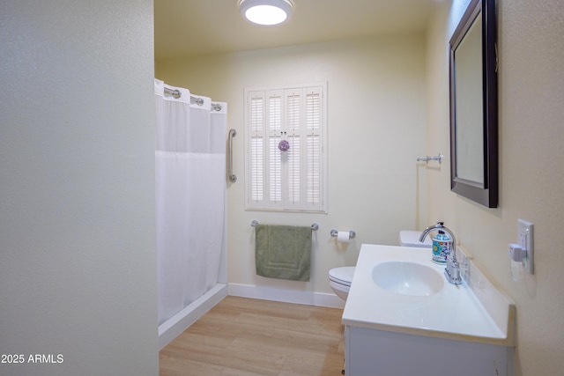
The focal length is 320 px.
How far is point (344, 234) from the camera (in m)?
2.854
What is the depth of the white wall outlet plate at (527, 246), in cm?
78.3
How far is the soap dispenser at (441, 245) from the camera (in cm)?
151.3
